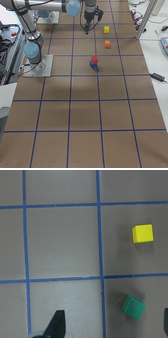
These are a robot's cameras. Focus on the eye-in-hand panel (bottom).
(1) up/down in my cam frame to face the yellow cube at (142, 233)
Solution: Up.
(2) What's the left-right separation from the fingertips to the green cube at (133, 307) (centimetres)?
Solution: 8.3 cm to the right.
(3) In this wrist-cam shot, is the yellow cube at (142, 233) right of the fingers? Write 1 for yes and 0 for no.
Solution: 1
